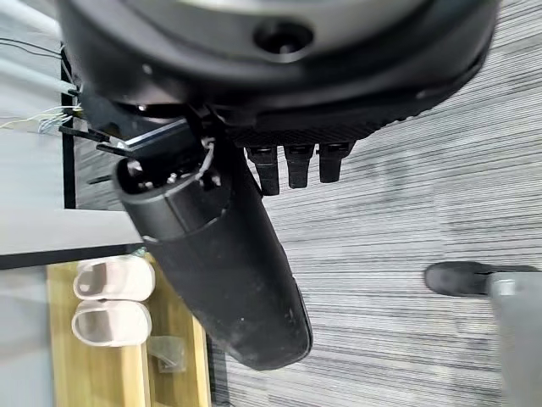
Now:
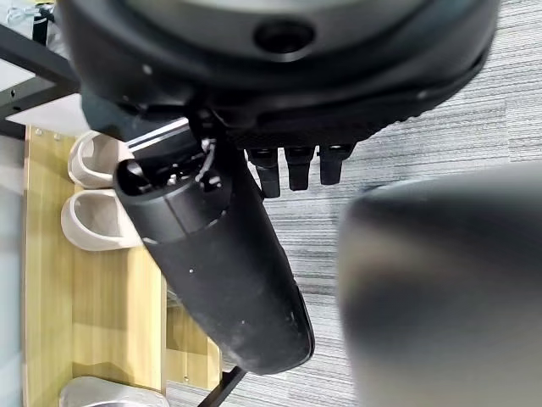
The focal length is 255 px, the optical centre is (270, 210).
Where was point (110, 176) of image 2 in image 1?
[103, 291]
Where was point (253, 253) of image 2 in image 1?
on the gripper
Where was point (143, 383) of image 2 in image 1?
out of view
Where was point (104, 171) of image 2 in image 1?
[99, 287]
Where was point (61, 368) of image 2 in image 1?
out of view
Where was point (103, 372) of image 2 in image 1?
out of view
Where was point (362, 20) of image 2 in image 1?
on the gripper
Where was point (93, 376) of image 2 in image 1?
out of view
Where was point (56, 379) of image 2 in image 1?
out of view
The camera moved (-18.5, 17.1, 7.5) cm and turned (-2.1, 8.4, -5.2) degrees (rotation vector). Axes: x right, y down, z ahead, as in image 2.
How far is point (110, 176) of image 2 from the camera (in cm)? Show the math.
In image 1: (103, 291)
Lens distortion: small
Corrected for the turn = (103, 291) rotated by (2.1, -8.4, 5.2) degrees = (38, 271)
Shift in y = 271 - 176 = 95 px
Pixels from centre = 271 - 210 = 61 px
Depth = (focal length * move down - pixels from centre * move ahead) / shift = (255 * 17.1 - 61 * 7.5) / 95 = (4360.5 - 457.5) / 95 = 3903 / 95 = 41.1 cm
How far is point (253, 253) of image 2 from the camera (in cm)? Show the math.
In image 1: it moves with the camera, so can't triangulate
Depth: about 6.7 cm
